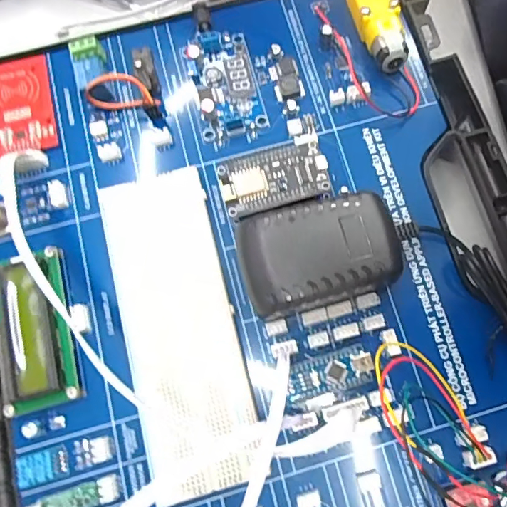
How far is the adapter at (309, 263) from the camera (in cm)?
23.8
